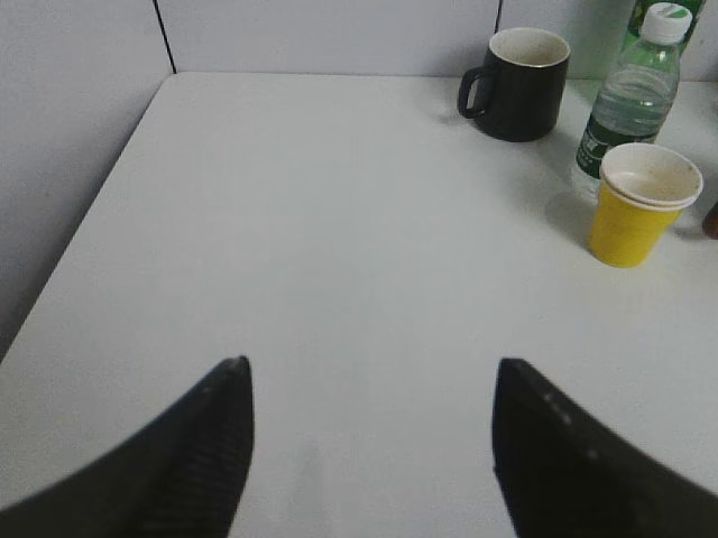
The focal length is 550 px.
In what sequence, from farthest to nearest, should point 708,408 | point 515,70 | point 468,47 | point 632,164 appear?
point 468,47
point 515,70
point 632,164
point 708,408

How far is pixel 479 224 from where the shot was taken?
500mm

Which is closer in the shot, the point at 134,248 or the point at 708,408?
the point at 708,408

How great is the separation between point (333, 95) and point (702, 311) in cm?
43.7

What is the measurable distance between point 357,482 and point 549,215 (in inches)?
11.82

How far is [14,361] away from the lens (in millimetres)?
398

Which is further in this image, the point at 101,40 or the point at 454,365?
the point at 101,40

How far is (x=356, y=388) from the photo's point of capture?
0.383 metres

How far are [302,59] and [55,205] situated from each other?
0.327 metres

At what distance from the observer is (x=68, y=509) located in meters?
0.065

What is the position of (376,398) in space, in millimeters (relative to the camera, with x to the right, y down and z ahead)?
(12, 102, 378)

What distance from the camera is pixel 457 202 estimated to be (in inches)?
20.56

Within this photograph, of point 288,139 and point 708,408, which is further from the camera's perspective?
point 288,139

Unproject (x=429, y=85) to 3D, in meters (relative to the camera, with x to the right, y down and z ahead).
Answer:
(0.085, -0.200, 0.672)

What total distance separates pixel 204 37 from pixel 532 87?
38.5 centimetres

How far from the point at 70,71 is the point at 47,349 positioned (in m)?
0.273

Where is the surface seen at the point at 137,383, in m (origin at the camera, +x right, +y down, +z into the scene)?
(-0.153, 0.093, 0.385)

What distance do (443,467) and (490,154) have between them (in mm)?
340

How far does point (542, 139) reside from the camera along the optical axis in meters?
0.592

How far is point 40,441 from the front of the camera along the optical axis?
35.5 centimetres

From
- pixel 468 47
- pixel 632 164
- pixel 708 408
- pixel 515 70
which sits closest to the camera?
pixel 708 408

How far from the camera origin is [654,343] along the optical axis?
41.1 centimetres

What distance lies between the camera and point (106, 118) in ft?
1.921
